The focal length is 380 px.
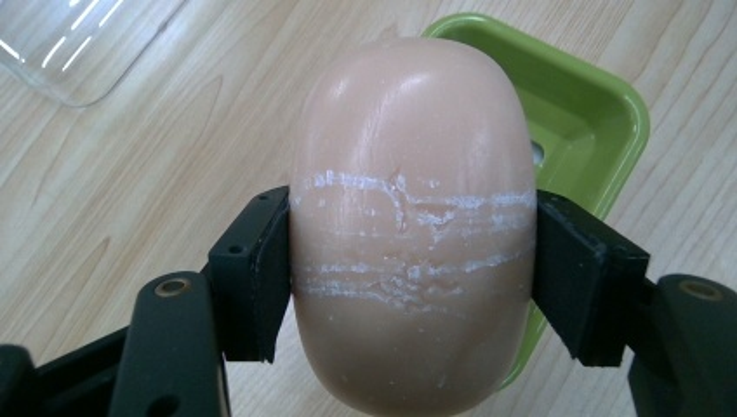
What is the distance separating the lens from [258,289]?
70mm

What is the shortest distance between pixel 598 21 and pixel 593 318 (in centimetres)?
16.3

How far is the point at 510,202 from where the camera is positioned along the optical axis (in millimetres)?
75

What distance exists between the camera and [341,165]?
0.07 m

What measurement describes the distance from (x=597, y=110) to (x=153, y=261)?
0.20 meters

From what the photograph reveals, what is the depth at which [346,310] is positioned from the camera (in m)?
0.07

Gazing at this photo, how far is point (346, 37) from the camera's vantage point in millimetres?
188

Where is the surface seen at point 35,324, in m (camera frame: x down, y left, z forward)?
(0.056, 0.161, 0.181)

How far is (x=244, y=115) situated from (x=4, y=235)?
5.42 inches

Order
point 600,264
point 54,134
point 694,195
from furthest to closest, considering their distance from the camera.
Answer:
point 54,134, point 694,195, point 600,264

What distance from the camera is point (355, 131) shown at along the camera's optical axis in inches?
2.97

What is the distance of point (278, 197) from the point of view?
0.09m

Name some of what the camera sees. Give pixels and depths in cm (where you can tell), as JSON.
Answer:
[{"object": "soap", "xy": [412, 216], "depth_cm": 7.1}, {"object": "clear lid", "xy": [77, 39]}, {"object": "dish", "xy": [593, 113], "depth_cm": 14.8}]

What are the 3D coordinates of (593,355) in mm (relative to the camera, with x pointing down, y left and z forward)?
(28, -43, 72)

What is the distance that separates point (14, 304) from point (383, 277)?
21.2 cm

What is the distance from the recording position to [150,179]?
0.614 ft

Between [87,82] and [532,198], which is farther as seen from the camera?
[87,82]

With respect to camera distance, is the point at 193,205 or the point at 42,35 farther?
the point at 42,35
